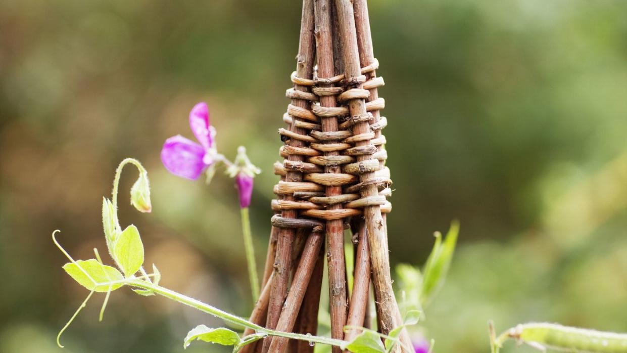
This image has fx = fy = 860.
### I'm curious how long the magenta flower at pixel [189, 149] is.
3.2 cm

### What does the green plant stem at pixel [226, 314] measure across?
0.3 cm

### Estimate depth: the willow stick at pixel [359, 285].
32.3 cm

